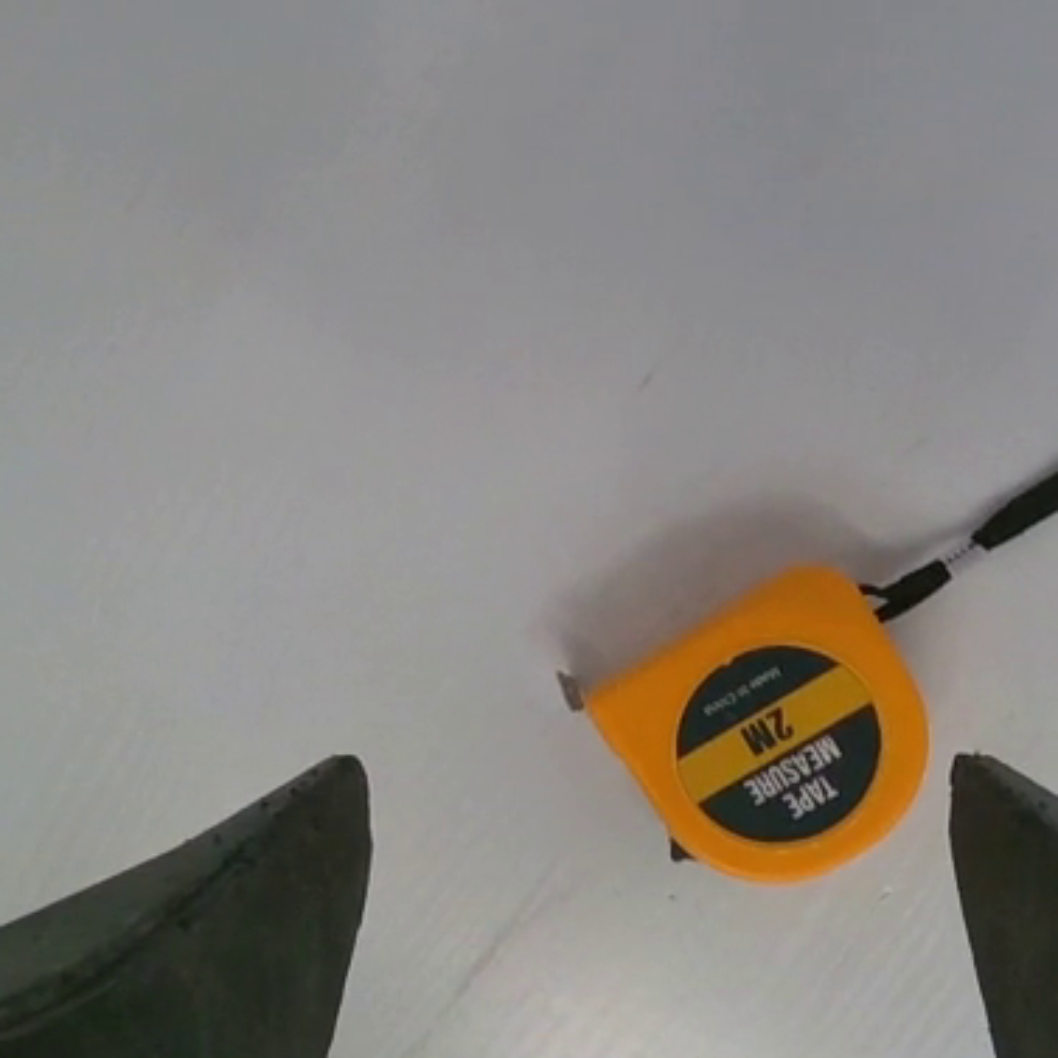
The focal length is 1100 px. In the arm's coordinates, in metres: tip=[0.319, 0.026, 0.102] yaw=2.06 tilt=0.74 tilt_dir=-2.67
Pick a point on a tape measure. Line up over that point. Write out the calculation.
Tape measure: pixel (767, 733)
Where the gripper would land: (658, 701)
Gap right in the image: about 0.022 m
Gap up in the image: about -0.007 m
Image right, in the arm's axes = (cos(yaw), sin(yaw)) = (cos(2.06), sin(2.06)) = (-0.470, 0.883)
Image up, in the arm's axes = (-sin(yaw), cos(yaw)) = (-0.883, -0.470)
Move = gap right * image right + gap up * image up = 0.022 * (-0.470, 0.883) + (-0.007) * (-0.883, -0.470) = (-0.004, 0.023) m
Goal = tip + move = (0.319, 0.026) + (-0.004, 0.023) = (0.315, 0.049) m
Length of the move = sqrt((-0.004)^2 + 0.023^2) = 0.023 m
Lined up before the move (within 0.02 m)? 0.023 >= 0.02, so no
